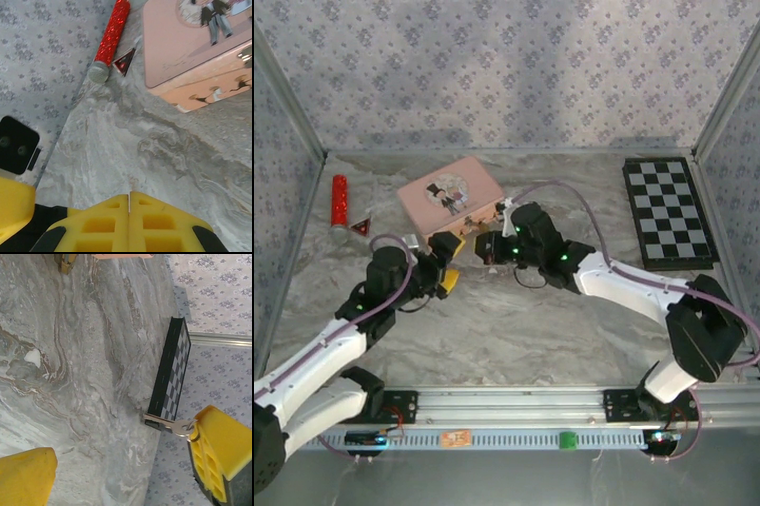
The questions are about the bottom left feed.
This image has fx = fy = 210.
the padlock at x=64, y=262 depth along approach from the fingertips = 18.6 centimeters.
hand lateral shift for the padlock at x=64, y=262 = Left 10.2 centimeters.
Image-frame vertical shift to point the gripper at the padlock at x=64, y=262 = Up.
